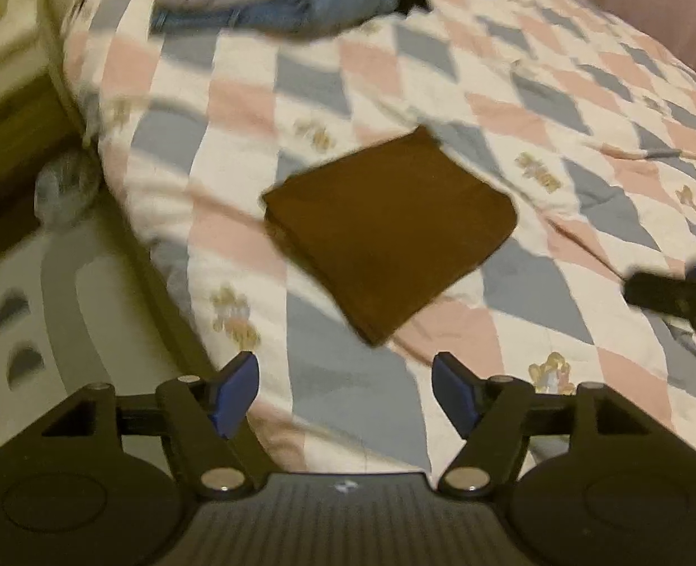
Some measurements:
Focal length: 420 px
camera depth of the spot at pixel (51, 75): 816 millimetres
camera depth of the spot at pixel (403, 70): 669 millimetres
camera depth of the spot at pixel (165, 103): 583 millimetres
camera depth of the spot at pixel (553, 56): 761 millimetres
